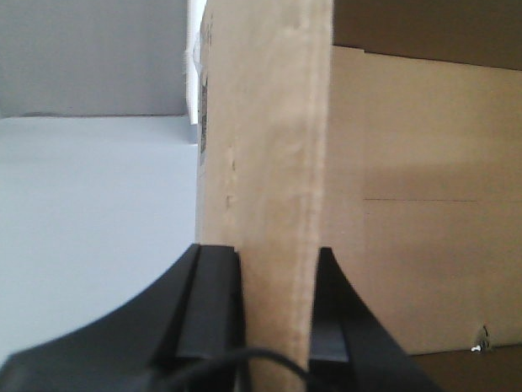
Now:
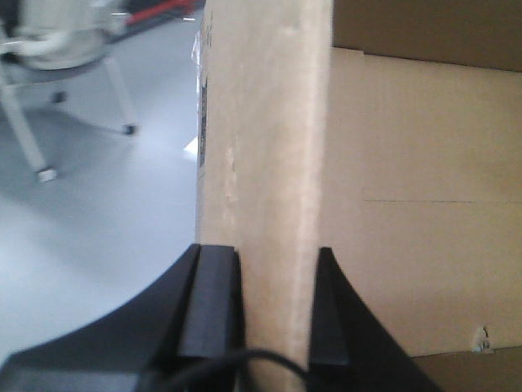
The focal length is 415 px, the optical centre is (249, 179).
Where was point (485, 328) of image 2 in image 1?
[485, 326]
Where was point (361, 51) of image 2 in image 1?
[362, 50]
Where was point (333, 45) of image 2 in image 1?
[334, 44]
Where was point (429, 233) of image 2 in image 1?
[426, 232]
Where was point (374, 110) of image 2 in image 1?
[371, 110]
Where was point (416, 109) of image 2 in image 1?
[413, 109]
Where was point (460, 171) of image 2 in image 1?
[457, 171]
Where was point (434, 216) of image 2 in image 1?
[431, 215]
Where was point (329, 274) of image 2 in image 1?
on the gripper
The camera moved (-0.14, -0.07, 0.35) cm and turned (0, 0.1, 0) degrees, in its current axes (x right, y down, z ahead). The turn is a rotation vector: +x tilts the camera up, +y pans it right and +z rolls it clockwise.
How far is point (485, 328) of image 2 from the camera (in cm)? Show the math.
Match in image 1: (485, 326)
Lens distortion: small
With the camera's turn undone = (485, 326) rotated by (0, -0.1, 0) degrees = (484, 326)
Parallax in y = 326 - 328 = -2 px, too small to triangulate
Estimated depth ≈ 36.7 cm
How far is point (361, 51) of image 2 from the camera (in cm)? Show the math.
Match in image 1: (362, 50)
Lens distortion: small
With the camera's turn undone = (362, 50) rotated by (0, -0.1, 0) degrees = (361, 50)
Parallax in y = 50 - 51 = -1 px, too small to triangulate
Estimated depth ≈ 35.9 cm
